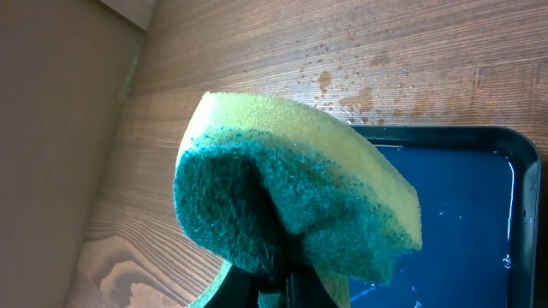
What's the distance from my viewpoint to the point at (x=24, y=73) (meters)?
Answer:
0.494m
In this image, is the point at (x=224, y=46) over 0.7m away from the camera? Yes or no?
Answer:
no
I'd like to know how much farther the point at (x=173, y=271) is than the point at (x=498, y=103) from where the camera is. Measure in meters.
Answer:
0.169m
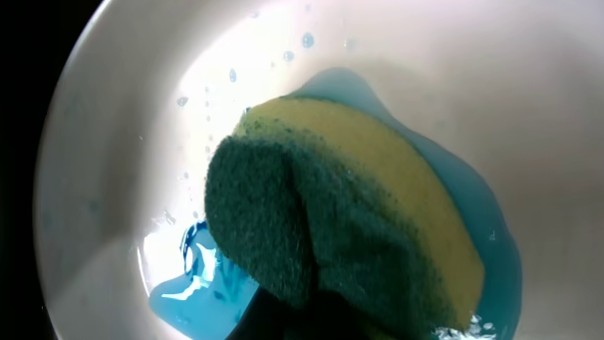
What's the distance from my viewpoint to the point at (x=170, y=206) (meters)?
Answer:
0.101m
In this image, is the point at (x=272, y=31) over 0.05m away from the camera? Yes or no?
Answer:
yes
